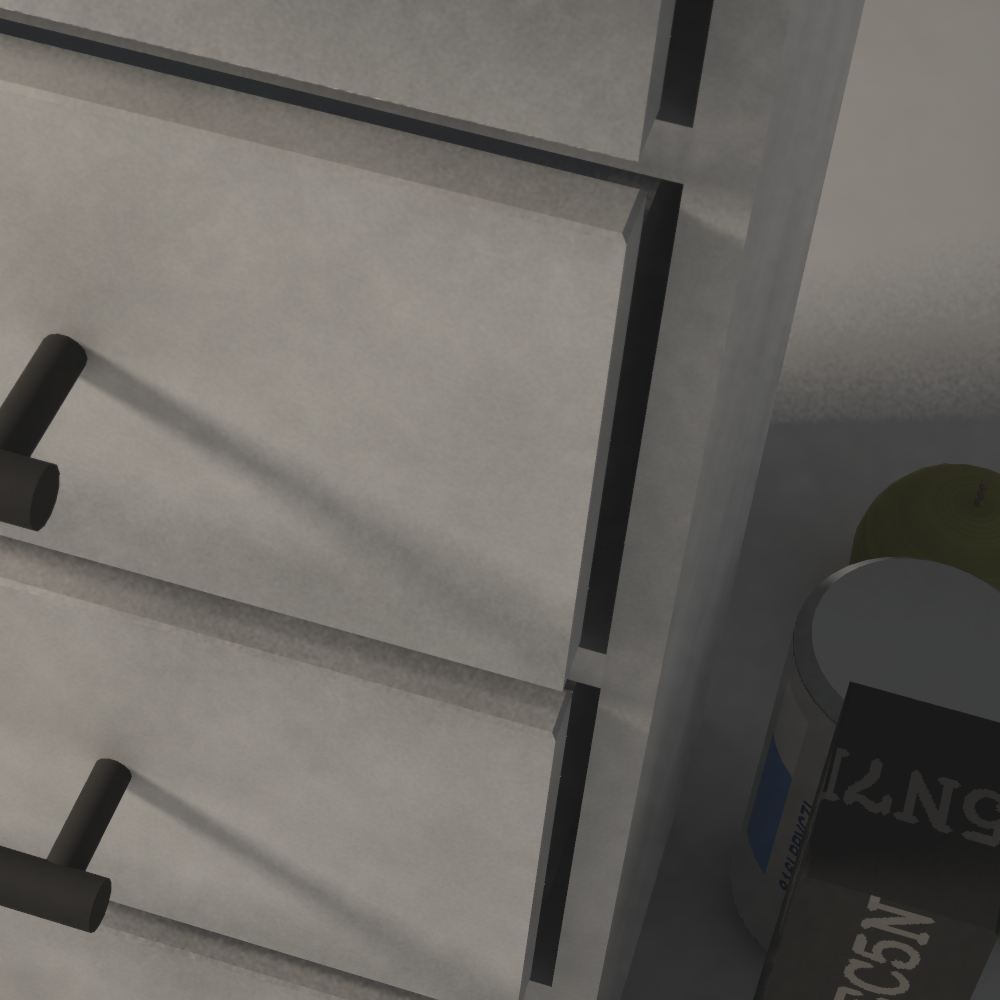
nearest to cam (the surface at [459, 577]|the surface at [265, 994]) = surface at [459, 577]
nearest to cam (the surface at [621, 464]|the surface at [217, 932]) = surface at [621, 464]
nearest to cam (the surface at [222, 681]|the surface at [141, 923]) = surface at [222, 681]
the surface at [222, 681] → the surface at [459, 577] length (cm) = 6.6
real distance the surface at [265, 994] to the surface at [621, 464] (cm) = 17.1
sensor-to-surface at [733, 437] distance (cm) = 43.3
